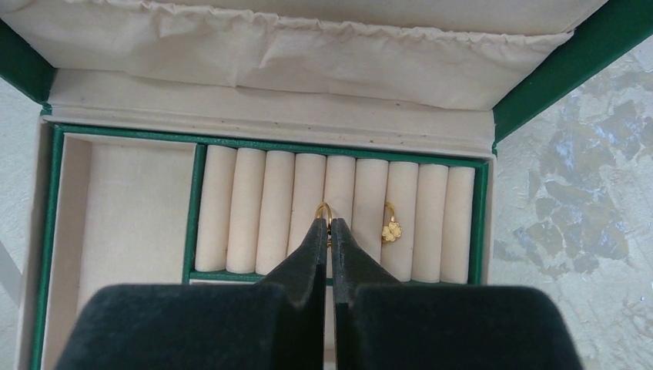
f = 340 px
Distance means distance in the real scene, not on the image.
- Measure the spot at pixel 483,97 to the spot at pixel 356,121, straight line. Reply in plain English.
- 0.064 meters or so.
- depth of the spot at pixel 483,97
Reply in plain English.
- Around 0.164 meters.
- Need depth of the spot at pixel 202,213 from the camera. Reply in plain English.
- About 0.164 meters.
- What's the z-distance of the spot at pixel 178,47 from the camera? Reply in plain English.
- About 0.131 meters from the camera.
